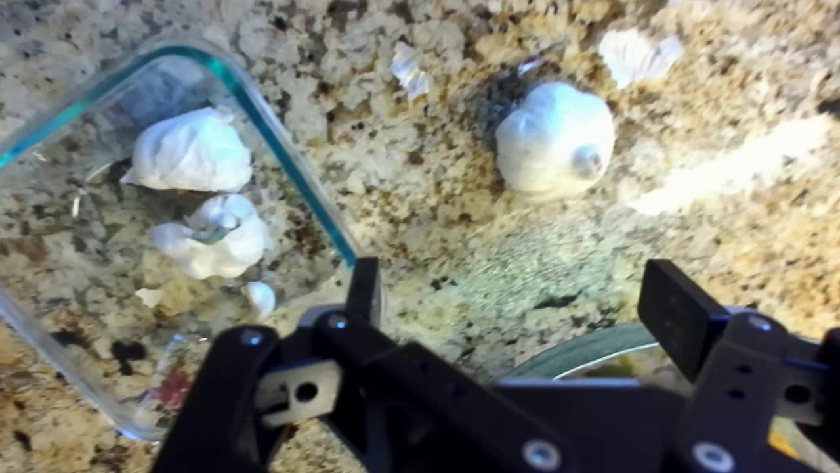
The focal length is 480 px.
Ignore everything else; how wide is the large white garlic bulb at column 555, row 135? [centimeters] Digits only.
5.9
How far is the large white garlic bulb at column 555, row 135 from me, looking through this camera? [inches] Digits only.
9.1
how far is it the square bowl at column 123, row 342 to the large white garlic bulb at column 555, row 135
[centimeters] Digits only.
29.1
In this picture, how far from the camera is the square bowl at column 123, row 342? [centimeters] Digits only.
30.8
